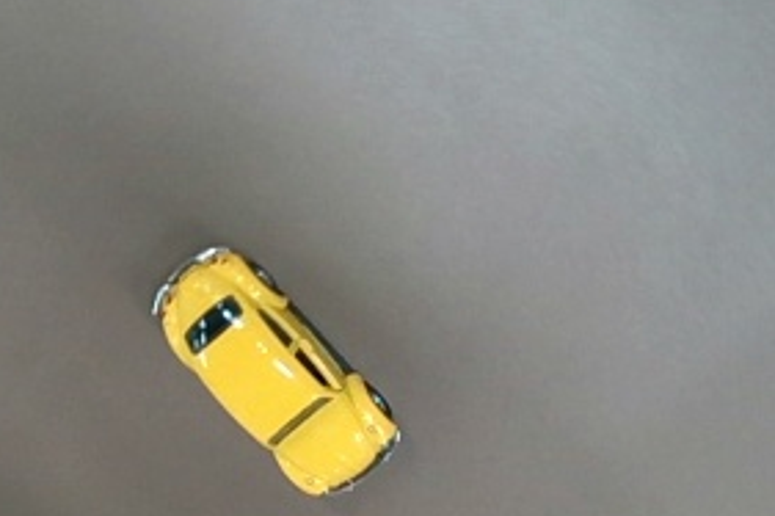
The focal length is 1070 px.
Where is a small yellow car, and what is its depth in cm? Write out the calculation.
Pixel: (233, 324)
Opposite edges: (178, 268), (368, 471)
Span in pixels = sqrt((368 - 178)^2 + (471 - 268)^2) = 278 px
Physical span ≈ 10.8 cm
Distance = focal length * physical span / span in pixels = 1070 * 10.8 / 278 = 41.6 cm
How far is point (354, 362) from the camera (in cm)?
43.7
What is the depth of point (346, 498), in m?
0.45
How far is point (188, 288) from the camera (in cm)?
41.0
